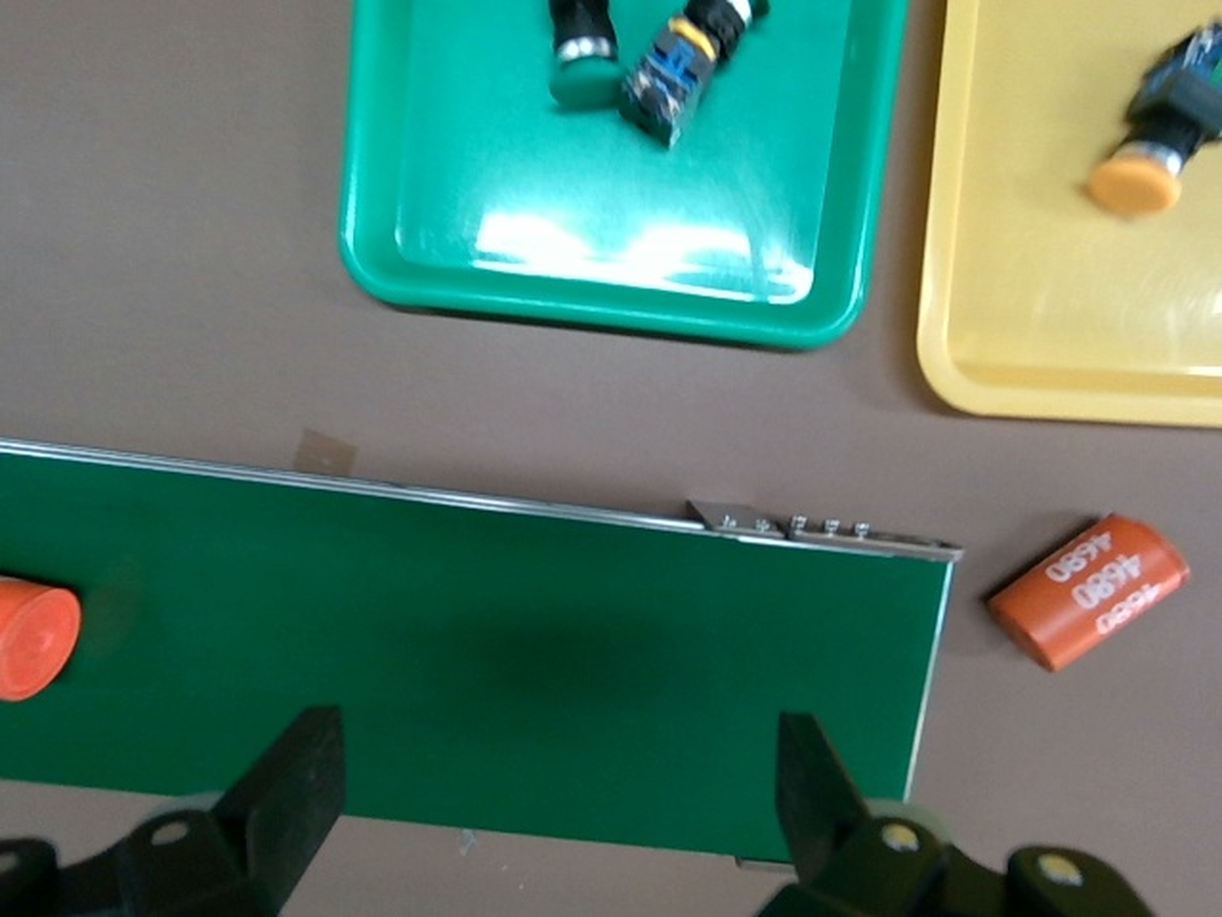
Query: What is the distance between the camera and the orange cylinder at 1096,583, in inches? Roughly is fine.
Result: 14 in.
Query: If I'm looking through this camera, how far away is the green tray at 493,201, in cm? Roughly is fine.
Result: 37 cm.
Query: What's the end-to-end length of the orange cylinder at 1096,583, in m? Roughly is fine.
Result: 0.09 m.
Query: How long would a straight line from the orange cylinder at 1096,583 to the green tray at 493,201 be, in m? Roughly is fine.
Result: 0.35 m.
